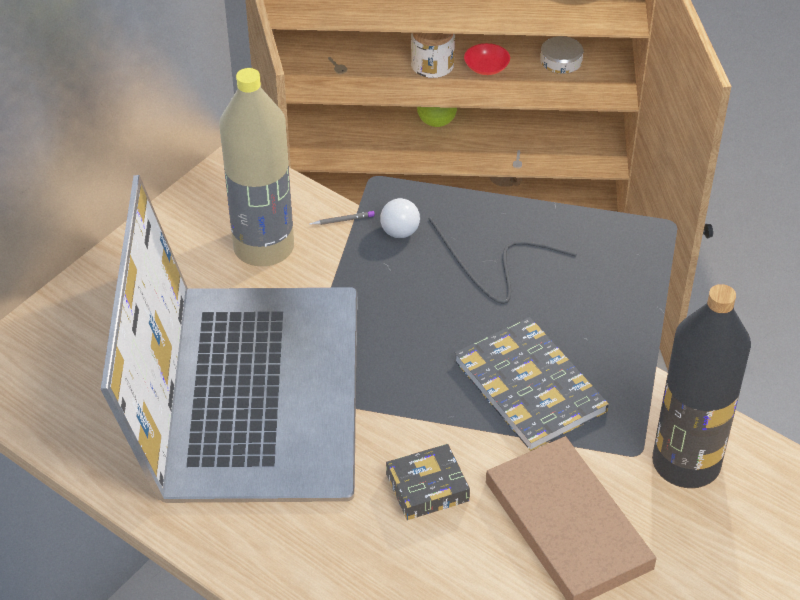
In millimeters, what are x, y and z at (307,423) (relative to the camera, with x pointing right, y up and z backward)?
(-119, -159, -2050)

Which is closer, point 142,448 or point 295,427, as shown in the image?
point 142,448

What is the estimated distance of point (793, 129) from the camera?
363.6cm

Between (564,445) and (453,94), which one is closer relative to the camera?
(564,445)

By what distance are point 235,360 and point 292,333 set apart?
0.09 m

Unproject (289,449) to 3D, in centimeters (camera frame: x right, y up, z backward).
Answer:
(-14.0, -19.0, -202.2)

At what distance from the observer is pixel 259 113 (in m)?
2.08

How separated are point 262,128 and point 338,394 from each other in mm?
362

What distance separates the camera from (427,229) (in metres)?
2.31

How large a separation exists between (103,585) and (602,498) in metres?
1.14

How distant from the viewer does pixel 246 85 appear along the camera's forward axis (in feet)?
6.73

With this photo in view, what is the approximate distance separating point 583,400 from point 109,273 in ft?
2.28

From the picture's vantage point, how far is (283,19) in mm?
3022

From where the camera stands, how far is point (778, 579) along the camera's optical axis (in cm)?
190.3

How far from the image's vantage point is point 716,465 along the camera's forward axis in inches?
77.80

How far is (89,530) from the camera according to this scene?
2.64 meters

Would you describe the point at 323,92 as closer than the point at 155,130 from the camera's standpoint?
No
